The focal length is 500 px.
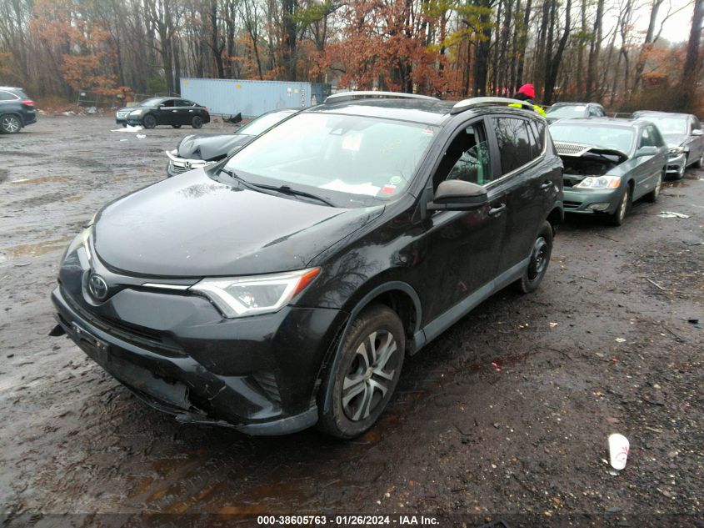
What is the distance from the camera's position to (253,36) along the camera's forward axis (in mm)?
45156

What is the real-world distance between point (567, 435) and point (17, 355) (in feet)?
12.4

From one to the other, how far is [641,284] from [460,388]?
3481 millimetres

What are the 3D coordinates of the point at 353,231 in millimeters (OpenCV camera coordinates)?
(9, -173, 2650)

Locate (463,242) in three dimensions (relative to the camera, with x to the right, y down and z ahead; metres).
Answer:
(0.78, -0.15, 3.48)

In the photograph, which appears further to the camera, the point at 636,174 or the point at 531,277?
the point at 636,174

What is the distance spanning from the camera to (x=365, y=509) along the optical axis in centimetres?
242

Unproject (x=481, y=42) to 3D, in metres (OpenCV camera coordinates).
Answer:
(6.07, -10.31, 23.22)

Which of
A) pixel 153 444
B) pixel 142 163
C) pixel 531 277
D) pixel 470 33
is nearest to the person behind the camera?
pixel 153 444

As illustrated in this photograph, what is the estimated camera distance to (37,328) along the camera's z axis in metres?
4.02

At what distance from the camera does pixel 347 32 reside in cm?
2414

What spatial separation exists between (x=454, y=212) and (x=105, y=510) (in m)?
2.62

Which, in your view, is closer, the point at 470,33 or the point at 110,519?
the point at 110,519

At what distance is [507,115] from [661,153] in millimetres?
7126

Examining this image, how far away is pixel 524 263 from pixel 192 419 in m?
3.41

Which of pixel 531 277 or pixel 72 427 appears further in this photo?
pixel 531 277

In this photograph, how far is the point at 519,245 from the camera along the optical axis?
443cm

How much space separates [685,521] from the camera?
2457mm

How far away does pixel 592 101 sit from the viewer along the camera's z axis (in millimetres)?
35531

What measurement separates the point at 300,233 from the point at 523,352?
2.41 meters

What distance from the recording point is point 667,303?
518cm

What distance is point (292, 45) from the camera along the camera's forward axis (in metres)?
39.0

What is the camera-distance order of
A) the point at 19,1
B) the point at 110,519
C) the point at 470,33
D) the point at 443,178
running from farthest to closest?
the point at 19,1 → the point at 470,33 → the point at 443,178 → the point at 110,519
